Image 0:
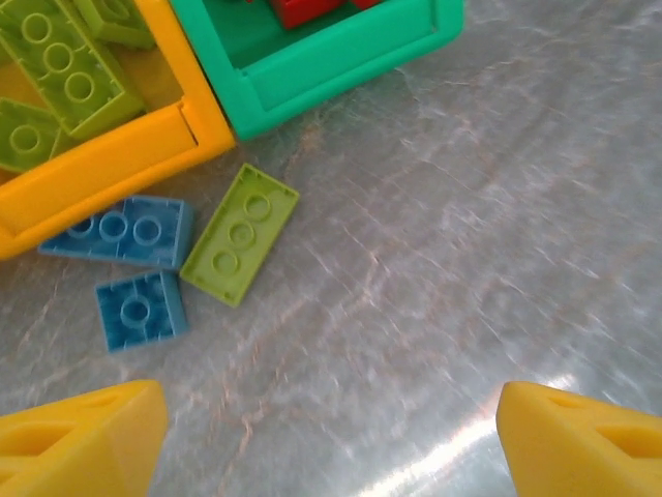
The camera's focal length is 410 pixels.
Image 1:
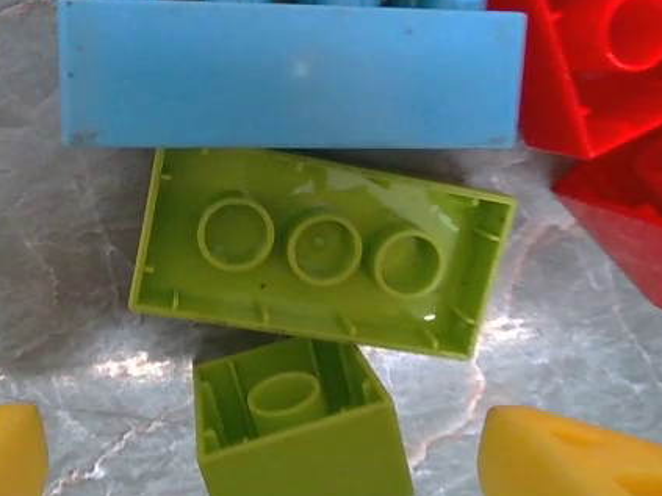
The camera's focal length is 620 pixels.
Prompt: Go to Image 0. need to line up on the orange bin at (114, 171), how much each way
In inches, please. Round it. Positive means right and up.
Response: -4, 1

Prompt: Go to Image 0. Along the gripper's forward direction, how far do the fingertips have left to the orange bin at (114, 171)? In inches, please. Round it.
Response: 4

